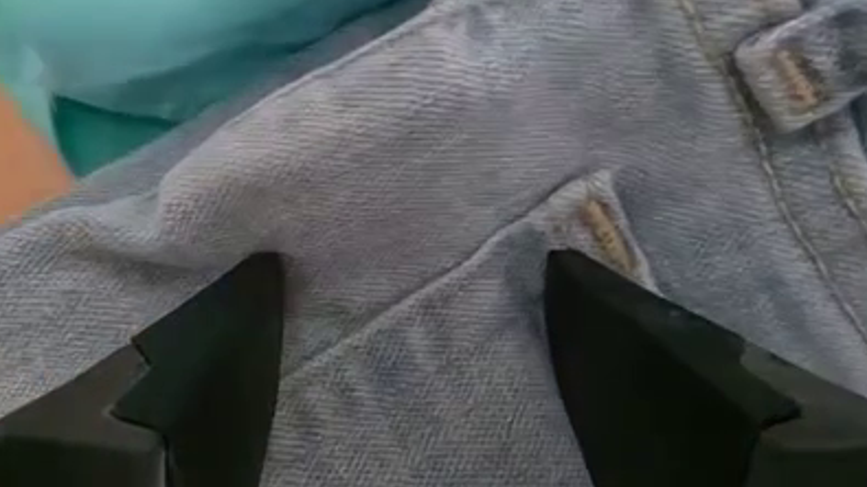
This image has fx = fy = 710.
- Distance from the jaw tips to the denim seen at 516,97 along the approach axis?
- 6 millimeters
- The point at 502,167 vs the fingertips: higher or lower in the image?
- higher
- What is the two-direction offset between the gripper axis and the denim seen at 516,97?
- right by 14 millimeters; up by 29 millimeters
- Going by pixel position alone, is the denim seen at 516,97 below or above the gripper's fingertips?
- above
